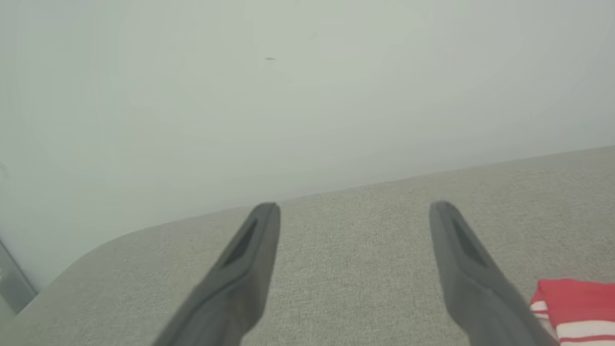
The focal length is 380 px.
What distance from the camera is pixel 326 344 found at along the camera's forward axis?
26.0cm

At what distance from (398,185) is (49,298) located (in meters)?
0.414

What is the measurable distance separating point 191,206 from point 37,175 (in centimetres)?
27.9

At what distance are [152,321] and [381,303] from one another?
197mm

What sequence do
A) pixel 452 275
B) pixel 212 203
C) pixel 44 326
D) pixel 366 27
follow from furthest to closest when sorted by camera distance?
pixel 212 203, pixel 366 27, pixel 44 326, pixel 452 275

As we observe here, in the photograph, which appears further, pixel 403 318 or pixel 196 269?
pixel 196 269

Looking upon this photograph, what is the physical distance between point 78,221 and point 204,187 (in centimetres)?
26.8

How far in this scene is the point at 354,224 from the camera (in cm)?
39.7

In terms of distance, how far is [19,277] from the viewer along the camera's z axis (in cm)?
84.0

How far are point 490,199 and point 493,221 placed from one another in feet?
0.152

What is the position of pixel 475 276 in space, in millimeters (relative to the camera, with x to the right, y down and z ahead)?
(34, 21, 73)

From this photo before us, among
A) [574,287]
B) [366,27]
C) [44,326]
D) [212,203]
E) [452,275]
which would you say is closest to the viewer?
[452,275]

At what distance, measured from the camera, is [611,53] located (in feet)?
1.707

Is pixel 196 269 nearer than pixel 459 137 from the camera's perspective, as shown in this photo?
Yes

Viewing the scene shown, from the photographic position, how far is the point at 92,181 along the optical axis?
0.734 m

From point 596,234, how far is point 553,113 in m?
0.367

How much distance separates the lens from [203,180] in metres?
0.702

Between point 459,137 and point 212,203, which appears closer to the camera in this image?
point 459,137

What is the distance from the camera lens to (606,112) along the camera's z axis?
0.554m

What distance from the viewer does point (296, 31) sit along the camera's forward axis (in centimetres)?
57.8

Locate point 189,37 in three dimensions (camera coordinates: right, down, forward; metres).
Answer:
(-0.173, -0.202, 0.606)

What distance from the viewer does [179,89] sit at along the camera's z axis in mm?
640

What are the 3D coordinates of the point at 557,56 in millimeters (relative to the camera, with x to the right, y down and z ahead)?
(385, -183, 534)
